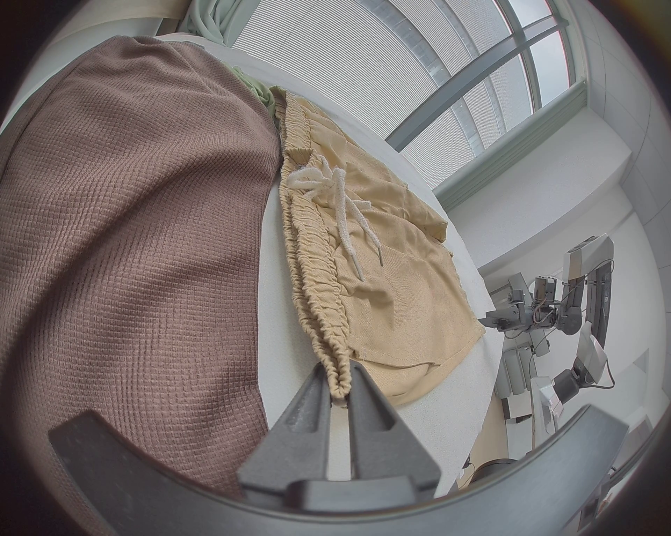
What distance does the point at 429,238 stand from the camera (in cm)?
35.0

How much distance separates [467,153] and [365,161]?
1853 mm

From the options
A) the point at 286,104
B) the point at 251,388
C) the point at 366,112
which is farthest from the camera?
the point at 366,112

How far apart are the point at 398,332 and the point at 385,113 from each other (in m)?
1.53

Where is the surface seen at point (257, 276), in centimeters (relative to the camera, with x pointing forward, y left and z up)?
(10.0, 4.5, -0.5)

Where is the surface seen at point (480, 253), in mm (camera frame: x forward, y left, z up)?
(1627, -1578, 162)

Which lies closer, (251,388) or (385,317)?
(251,388)

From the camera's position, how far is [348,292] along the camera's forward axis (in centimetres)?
11.9

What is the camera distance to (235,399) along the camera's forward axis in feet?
0.20

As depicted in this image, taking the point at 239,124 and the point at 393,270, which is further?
the point at 393,270

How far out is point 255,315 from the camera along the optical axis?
90 millimetres

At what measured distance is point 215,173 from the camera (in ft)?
0.28

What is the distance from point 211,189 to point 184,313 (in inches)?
2.75

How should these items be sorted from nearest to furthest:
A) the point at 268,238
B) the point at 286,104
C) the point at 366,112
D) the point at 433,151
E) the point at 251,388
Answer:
the point at 251,388 < the point at 268,238 < the point at 286,104 < the point at 366,112 < the point at 433,151

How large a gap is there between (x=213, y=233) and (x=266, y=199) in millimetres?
59

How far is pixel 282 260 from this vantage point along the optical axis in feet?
0.41

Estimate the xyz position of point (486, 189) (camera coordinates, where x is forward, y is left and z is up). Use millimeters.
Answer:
(1540, -1693, 879)

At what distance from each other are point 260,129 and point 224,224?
0.338 ft

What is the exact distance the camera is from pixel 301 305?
0.308 ft

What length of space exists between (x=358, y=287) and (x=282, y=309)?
52mm

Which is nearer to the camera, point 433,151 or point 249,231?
point 249,231

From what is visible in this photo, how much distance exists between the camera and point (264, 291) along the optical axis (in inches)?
4.13

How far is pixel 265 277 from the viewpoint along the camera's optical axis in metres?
0.11
